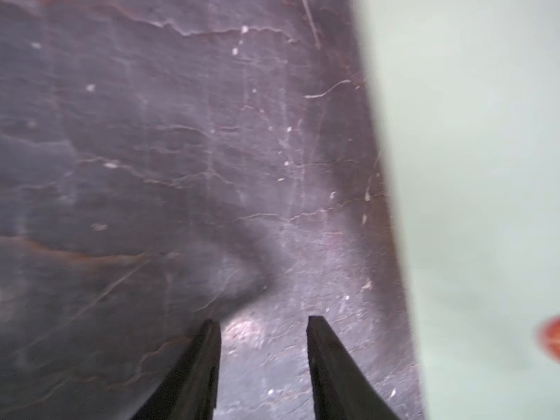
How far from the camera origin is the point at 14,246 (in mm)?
61

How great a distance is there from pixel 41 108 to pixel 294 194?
9.3cm

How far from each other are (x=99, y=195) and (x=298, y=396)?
0.423 ft

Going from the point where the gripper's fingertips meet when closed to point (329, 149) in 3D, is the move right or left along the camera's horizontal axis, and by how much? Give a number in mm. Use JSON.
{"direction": "right", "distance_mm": 32}

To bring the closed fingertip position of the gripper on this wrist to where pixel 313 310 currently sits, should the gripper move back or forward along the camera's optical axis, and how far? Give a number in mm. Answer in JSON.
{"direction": "forward", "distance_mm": 30}

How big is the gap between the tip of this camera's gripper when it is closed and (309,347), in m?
0.02

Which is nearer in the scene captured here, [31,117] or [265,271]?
[31,117]

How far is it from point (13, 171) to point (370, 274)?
165 millimetres

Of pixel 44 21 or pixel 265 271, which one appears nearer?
pixel 44 21

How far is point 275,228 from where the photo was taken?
10.8cm

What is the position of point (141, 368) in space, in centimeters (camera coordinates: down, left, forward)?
(5.3, 5.0, 8.2)

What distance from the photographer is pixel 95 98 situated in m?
0.07

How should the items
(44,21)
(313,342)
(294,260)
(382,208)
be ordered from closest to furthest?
(44,21)
(313,342)
(294,260)
(382,208)

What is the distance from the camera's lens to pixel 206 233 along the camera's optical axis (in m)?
0.09

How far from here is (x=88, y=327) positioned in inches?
2.85

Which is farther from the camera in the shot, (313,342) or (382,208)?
(382,208)

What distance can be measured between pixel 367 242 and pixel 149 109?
0.423 feet

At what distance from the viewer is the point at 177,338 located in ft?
0.29

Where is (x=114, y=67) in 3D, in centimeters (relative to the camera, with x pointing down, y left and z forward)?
(-4.2, 5.2, 6.9)

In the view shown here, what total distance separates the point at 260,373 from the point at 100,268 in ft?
0.27

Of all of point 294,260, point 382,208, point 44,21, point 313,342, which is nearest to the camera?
point 44,21

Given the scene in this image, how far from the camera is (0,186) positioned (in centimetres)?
5.8

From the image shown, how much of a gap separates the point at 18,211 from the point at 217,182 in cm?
5.8

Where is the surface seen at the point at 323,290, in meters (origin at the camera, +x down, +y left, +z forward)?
(0.040, -0.023, 0.130)

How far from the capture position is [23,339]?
2.52 inches

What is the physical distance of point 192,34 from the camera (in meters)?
0.08

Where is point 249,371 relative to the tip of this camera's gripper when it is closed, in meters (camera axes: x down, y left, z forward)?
(0.021, 0.007, 0.011)
